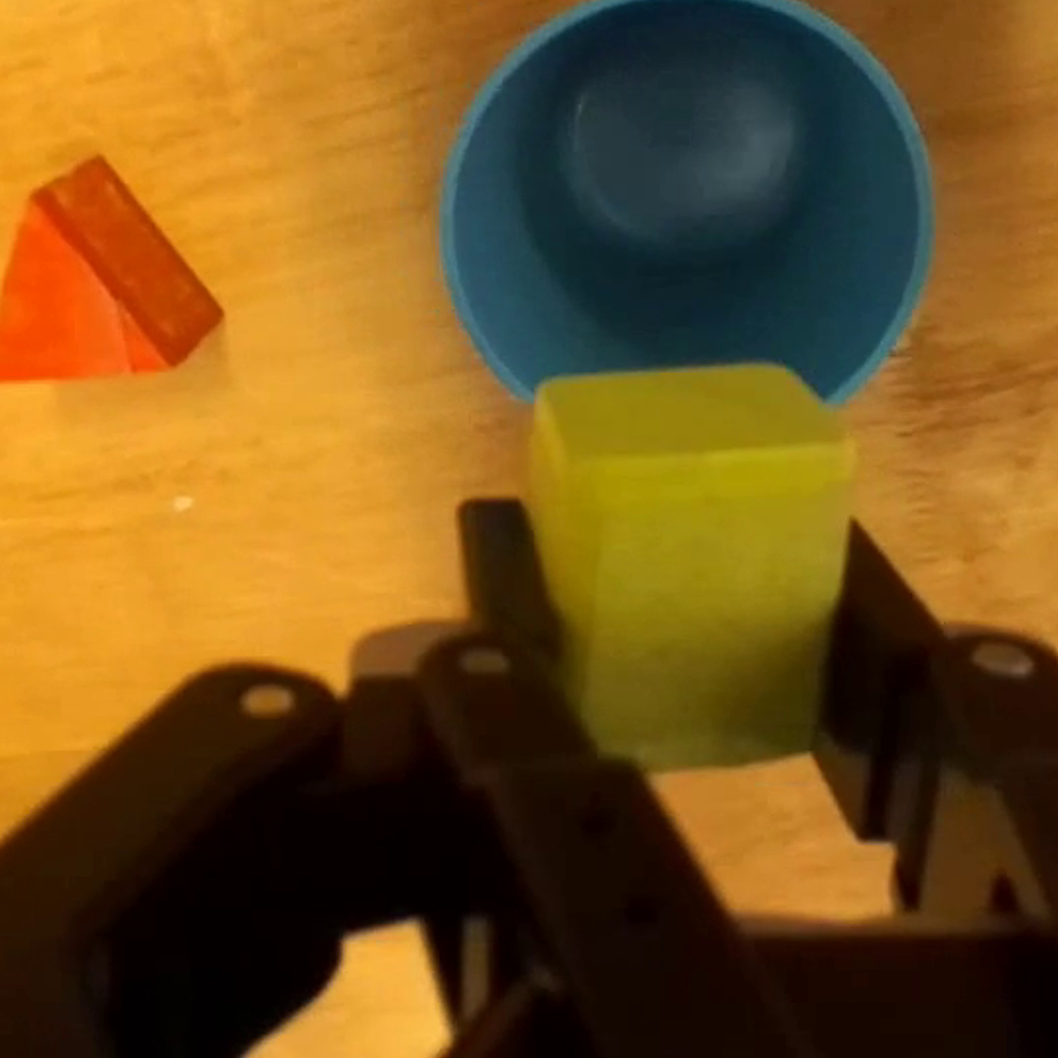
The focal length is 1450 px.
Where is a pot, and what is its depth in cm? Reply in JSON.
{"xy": [493, 237], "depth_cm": 24.7}
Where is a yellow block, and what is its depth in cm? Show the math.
Location: (694, 515)
Endpoints: (681, 368), (706, 767)
Apparent size = sqrt((706 - 681)**2 + (767 - 368)**2) = 400 px
Actual size ~ 4.1 cm
Depth = focal length * actual size / apparent size = 1450 * 4.1 / 400 = 14.9 cm
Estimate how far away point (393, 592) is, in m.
0.359
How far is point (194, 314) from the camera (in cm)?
32.5
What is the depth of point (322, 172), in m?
0.322
